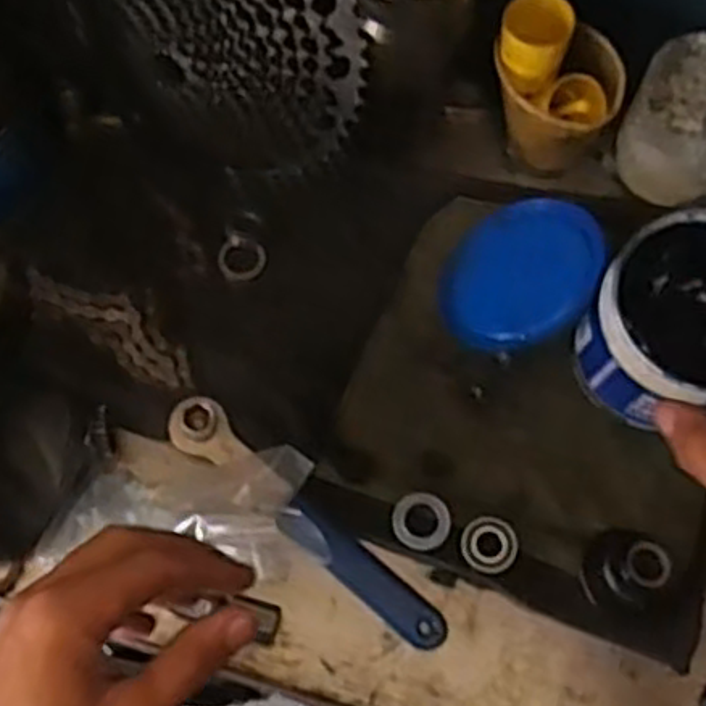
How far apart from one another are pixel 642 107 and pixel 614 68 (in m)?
0.06

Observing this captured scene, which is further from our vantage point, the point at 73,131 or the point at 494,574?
the point at 73,131

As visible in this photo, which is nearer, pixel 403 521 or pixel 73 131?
pixel 403 521

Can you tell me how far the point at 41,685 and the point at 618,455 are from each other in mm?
370

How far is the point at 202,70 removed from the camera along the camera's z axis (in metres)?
0.56

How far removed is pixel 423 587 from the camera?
1.859 ft

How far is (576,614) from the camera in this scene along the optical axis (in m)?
0.56

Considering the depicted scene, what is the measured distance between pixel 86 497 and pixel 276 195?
0.23 metres

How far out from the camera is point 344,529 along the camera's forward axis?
0.57m

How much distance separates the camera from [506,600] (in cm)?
56.4

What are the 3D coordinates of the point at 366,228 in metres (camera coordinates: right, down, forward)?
(0.008, -0.078, 0.623)

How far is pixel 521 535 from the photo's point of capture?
56.9cm

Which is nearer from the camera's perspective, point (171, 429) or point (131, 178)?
point (171, 429)

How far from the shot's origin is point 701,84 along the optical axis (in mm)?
626

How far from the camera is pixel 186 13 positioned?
544 millimetres

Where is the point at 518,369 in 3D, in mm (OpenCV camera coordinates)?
(99, 10, 613)

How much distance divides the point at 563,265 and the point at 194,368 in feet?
0.75

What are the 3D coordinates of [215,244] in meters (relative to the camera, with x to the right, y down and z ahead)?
(-0.089, -0.070, 0.640)

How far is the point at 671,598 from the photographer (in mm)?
567

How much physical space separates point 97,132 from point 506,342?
0.30 meters

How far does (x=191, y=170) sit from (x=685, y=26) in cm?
31.1
